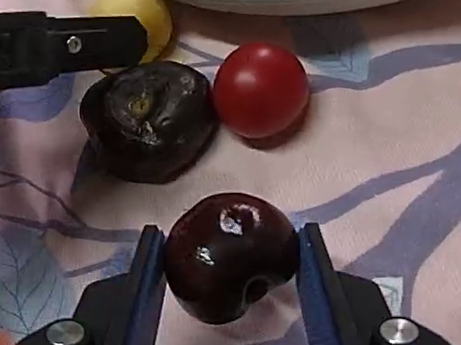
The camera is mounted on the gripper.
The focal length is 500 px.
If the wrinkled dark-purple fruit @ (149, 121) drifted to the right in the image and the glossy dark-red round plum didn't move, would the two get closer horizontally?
yes

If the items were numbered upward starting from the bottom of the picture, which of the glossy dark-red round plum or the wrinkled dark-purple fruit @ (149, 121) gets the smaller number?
the glossy dark-red round plum

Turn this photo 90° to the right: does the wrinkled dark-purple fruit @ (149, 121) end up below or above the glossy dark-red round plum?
above

